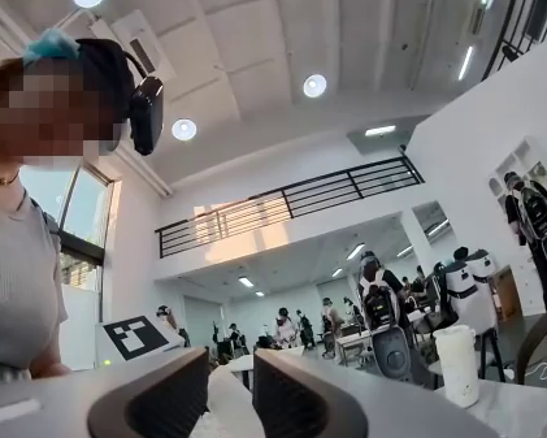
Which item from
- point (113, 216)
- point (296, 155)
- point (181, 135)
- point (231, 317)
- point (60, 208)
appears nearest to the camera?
point (60, 208)

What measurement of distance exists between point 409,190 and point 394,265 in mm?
4145

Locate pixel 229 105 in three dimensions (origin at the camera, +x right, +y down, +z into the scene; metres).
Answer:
(-1.003, -2.886, 4.660)

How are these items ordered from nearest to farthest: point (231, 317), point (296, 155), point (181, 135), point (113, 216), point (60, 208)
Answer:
1. point (60, 208)
2. point (113, 216)
3. point (181, 135)
4. point (296, 155)
5. point (231, 317)

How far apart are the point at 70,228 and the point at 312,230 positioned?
413.3 cm

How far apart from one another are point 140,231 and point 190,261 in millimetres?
1272

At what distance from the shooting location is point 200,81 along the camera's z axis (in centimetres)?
391.0

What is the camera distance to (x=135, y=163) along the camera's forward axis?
3560 mm

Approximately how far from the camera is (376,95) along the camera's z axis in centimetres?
521.5

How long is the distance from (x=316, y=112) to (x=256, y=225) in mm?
3461

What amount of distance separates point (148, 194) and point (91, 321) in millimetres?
3188

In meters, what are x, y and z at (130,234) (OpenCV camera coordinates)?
(-2.711, 0.223, 3.127)

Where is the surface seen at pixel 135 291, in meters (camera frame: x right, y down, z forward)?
(-2.422, 1.251, 2.766)

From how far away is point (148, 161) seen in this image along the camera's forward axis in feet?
16.166

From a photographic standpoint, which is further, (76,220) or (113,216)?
(113,216)

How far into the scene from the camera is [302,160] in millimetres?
4610

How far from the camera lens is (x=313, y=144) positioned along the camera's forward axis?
480.8 cm

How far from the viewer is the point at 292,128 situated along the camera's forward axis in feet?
16.157

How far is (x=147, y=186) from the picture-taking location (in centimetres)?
420.0

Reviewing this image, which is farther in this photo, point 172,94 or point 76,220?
point 172,94

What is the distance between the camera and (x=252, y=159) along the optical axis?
4.807 metres

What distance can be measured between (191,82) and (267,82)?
1.786m

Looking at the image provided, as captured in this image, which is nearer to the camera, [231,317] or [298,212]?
[298,212]
